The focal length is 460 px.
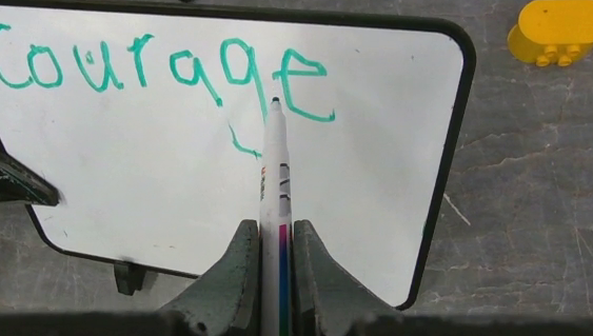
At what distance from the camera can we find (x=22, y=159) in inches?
12.38

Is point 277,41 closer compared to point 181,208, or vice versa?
point 277,41

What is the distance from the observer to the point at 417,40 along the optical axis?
0.214 meters

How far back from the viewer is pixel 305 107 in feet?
0.819

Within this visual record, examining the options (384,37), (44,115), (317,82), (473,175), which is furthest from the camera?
(473,175)

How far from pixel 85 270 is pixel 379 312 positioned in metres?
0.377

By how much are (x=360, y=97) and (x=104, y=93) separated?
150 millimetres

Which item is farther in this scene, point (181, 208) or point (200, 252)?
point (200, 252)

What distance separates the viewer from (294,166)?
10.82 inches

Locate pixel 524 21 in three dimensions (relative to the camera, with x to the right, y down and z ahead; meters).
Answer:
(0.173, -0.111, 0.352)

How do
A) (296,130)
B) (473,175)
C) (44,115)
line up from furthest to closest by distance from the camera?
(473,175), (44,115), (296,130)

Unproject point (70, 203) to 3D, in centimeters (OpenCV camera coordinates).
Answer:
(-16.9, 2.7, 33.3)

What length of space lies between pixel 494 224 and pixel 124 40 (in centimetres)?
28.7

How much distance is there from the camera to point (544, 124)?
361 mm

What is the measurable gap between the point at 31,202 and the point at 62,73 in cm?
12.2

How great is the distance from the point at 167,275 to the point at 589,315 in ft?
1.054

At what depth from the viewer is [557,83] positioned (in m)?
0.367

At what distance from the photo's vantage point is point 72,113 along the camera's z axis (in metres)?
0.281

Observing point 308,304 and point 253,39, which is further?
point 253,39

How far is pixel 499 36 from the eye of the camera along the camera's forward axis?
1.262ft

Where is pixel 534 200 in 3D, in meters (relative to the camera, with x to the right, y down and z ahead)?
(0.180, 0.025, 0.348)

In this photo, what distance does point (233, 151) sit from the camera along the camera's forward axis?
0.276 metres

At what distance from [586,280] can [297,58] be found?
26.7 cm
